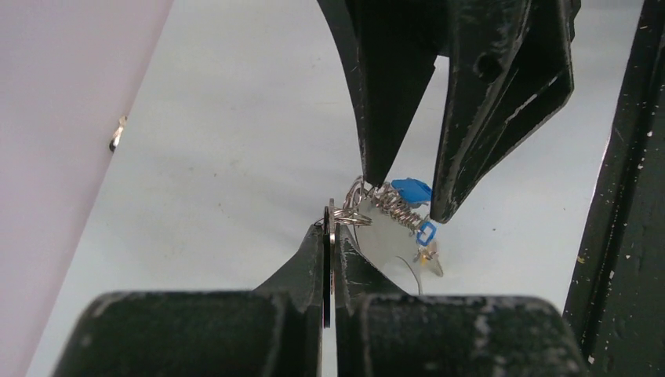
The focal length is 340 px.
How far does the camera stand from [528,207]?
0.339 m

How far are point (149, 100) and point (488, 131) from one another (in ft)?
2.028

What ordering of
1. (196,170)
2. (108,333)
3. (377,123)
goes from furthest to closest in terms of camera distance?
(196,170) → (377,123) → (108,333)

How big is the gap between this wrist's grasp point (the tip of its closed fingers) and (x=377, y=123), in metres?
0.057

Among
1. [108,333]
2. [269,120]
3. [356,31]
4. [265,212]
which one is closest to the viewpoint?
[108,333]

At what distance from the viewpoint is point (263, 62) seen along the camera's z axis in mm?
513

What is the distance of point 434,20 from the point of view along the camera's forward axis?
0.146 metres

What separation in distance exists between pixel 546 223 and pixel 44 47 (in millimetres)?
697

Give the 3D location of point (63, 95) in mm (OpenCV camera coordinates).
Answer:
(-426, -147, 525)

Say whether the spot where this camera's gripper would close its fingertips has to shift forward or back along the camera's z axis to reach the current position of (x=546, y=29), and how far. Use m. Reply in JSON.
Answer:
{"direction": "back", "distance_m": 0.038}

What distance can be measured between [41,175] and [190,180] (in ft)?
0.785

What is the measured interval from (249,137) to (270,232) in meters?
0.144

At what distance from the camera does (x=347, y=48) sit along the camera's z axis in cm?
14.6

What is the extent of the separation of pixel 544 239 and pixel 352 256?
30.2cm

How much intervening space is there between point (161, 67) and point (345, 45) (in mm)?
575

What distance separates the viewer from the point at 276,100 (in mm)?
488

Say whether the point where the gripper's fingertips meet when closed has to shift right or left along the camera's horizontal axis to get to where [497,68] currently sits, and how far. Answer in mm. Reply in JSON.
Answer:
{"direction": "right", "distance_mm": 52}

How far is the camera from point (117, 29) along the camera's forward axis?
0.568 metres

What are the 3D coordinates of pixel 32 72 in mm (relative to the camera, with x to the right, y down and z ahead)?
(-439, -169, 485)

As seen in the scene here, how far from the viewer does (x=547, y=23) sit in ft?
0.355

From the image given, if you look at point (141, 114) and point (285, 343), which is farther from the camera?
point (141, 114)

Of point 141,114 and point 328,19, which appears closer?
point 328,19

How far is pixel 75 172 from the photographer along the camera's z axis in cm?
56.7

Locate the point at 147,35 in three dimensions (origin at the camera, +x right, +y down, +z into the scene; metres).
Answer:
(-0.344, -0.282, 0.615)

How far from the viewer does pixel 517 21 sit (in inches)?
3.56

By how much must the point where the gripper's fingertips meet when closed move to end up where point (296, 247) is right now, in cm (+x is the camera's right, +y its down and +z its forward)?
(-4.7, 5.5, 27.7)

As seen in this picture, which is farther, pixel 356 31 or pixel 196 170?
pixel 196 170
